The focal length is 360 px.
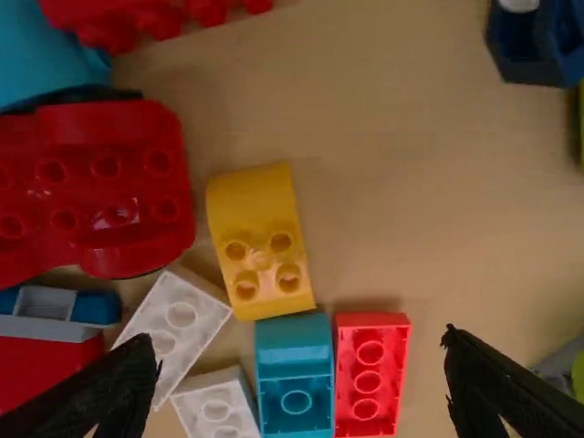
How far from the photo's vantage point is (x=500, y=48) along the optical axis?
4.89 inches

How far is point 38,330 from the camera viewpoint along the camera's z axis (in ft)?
0.453

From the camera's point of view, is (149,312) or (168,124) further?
(149,312)

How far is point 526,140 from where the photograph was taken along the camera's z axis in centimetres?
14.6

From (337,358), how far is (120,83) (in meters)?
0.141

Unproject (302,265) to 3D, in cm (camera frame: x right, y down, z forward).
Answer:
(0.1, 1.6, 13.5)

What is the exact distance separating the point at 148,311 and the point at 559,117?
185 millimetres

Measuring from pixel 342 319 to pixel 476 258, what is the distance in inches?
2.65

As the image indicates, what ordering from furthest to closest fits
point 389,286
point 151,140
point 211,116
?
point 389,286 → point 211,116 → point 151,140

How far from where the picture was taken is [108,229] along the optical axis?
0.387 feet

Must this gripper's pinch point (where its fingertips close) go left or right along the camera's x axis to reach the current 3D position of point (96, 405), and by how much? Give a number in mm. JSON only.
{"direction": "left", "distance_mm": 40}

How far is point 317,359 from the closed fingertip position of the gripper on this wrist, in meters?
0.059

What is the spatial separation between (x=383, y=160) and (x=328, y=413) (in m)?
0.112

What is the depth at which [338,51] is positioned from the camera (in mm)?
131

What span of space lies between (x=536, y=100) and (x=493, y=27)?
3.7 cm

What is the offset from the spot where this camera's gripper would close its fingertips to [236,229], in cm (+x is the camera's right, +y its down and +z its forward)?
(-2.3, -3.2, 3.4)

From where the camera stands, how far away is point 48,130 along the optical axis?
0.106 meters

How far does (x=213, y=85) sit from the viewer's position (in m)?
0.132

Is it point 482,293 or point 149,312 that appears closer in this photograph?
point 149,312

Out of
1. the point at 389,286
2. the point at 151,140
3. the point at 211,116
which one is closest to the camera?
the point at 151,140

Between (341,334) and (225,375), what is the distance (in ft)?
0.183

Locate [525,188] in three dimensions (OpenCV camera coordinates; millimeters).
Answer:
(98, -15, 153)

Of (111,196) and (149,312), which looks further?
(149,312)

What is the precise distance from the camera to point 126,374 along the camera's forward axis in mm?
78

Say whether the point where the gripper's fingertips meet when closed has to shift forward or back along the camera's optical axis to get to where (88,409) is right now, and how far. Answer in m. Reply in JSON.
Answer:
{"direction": "back", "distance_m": 0.030}

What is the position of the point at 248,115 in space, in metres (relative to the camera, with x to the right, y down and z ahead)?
(-0.020, -0.041, 0.136)

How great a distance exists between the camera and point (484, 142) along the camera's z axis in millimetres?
146
